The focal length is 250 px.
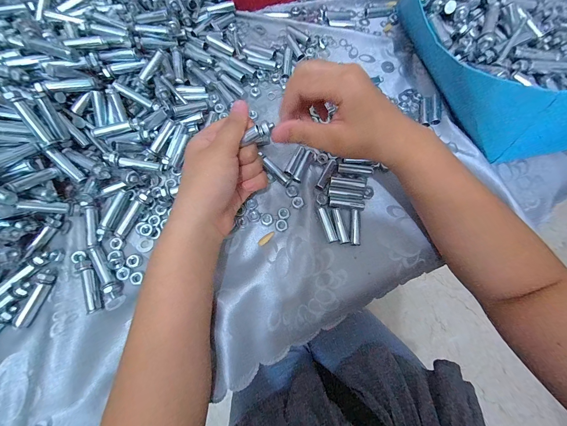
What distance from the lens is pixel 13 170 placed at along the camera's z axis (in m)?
0.240

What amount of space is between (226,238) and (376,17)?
393mm

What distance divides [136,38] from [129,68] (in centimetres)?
4.0

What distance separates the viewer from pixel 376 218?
283mm

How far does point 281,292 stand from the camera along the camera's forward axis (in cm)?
24.7

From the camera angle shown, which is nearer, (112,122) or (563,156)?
(112,122)

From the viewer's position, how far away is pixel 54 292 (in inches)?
9.53

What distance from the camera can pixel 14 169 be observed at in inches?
9.52

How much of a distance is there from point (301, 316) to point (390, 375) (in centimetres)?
22.4

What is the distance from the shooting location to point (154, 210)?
0.897 feet

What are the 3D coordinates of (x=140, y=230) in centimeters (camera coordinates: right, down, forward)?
(-14.6, 1.8, 25.8)

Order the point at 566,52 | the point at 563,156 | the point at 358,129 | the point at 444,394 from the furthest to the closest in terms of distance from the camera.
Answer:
the point at 444,394 > the point at 563,156 > the point at 566,52 > the point at 358,129

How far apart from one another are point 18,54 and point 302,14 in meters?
0.348

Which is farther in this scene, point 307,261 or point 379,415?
point 379,415

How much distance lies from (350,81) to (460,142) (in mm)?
204

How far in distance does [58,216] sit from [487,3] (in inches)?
19.92

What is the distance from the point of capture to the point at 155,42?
315mm

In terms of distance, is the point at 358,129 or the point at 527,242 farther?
the point at 527,242

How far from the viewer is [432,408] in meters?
0.342

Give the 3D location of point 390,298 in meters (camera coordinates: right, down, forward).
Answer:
(0.418, 0.333, 0.981)

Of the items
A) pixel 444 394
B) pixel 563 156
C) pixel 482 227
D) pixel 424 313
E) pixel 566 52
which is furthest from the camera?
pixel 424 313

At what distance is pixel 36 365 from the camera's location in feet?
0.735

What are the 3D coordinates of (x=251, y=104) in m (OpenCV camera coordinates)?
(-0.041, -0.139, 0.323)
